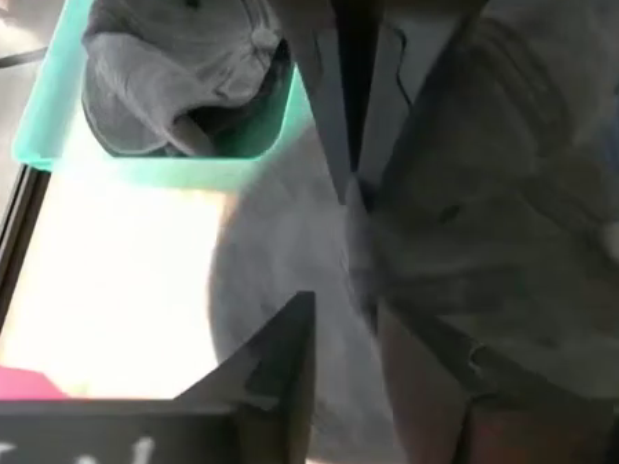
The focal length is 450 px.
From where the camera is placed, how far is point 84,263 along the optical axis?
375 mm

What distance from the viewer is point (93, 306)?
0.35 meters

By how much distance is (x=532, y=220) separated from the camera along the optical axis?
0.483 ft

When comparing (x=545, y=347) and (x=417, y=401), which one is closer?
(x=417, y=401)

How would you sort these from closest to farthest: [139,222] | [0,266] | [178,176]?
1. [178,176]
2. [139,222]
3. [0,266]

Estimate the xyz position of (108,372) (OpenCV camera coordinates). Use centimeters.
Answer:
(-14.9, 10.4, 32.6)

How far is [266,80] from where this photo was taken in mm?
319

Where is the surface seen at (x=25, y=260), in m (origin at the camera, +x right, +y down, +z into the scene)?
(-0.267, 0.027, 0.415)

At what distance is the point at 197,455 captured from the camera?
3.5 cm

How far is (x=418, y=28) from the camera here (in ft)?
0.32

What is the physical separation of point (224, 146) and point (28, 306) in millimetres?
240

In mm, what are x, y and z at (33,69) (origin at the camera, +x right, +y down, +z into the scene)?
(-1476, -870, 2368)

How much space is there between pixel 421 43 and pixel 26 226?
439mm

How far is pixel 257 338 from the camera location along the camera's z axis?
79 millimetres

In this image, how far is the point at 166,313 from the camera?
31.8 centimetres

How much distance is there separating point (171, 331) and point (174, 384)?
0.04m

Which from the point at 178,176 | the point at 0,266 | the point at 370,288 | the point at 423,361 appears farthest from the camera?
the point at 0,266

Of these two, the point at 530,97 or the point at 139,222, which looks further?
the point at 139,222

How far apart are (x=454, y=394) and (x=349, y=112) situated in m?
0.08

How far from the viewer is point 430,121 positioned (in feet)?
0.50

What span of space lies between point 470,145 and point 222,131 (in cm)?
21.0

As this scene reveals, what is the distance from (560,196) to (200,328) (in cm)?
23.2

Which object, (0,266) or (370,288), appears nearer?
(370,288)
